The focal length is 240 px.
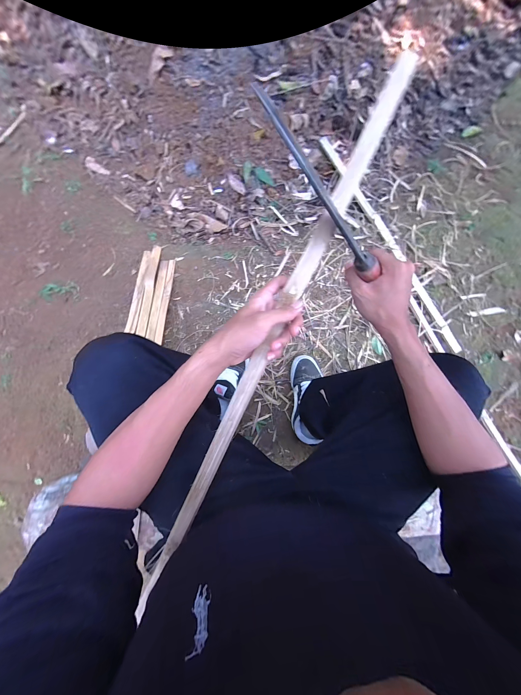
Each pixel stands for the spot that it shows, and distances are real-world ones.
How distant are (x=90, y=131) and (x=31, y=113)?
0.19 m

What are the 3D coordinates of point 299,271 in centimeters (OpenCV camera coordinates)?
(5.1, -10.0, 31.0)

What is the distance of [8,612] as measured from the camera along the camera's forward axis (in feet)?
0.57

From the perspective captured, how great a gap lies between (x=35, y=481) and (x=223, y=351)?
3.147 ft

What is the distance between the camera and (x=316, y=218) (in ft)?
2.85

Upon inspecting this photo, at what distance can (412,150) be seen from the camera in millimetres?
923

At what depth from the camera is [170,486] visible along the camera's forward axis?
349 mm

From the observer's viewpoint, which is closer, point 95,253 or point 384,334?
point 384,334

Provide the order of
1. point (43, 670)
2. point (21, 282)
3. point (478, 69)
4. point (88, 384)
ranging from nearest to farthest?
point (43, 670) → point (88, 384) → point (21, 282) → point (478, 69)

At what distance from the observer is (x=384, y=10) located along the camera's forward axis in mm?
914

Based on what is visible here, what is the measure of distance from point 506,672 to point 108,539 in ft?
1.03

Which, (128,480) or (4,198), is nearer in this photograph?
(128,480)

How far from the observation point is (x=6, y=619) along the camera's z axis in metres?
0.17

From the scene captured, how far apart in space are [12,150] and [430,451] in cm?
146.6

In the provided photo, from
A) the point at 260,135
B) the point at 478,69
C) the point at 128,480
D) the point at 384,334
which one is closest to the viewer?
the point at 128,480

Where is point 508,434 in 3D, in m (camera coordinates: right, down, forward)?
(0.859, 0.300, 0.813)

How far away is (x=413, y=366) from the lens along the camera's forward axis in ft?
1.10

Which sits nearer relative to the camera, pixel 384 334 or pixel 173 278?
pixel 384 334

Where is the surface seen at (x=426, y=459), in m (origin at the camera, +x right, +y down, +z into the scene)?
(0.247, 0.166, 0.349)

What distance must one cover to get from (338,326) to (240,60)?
1021mm

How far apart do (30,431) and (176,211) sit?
91.8 cm

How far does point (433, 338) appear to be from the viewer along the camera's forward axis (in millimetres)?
815

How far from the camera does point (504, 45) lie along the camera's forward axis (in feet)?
3.25
